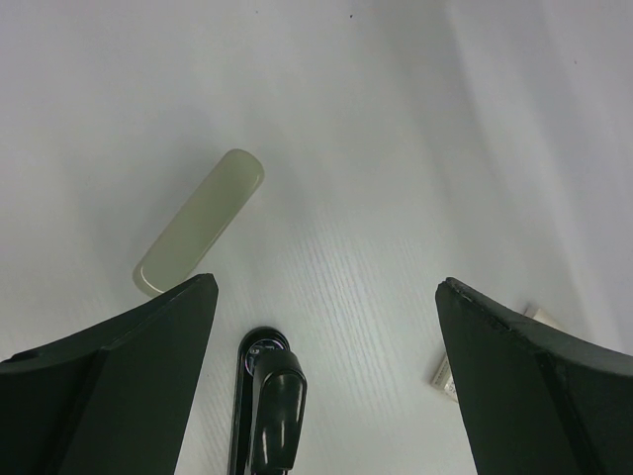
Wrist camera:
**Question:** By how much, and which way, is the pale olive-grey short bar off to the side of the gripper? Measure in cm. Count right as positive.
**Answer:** -7.3

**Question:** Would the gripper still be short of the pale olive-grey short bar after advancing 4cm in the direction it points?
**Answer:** yes

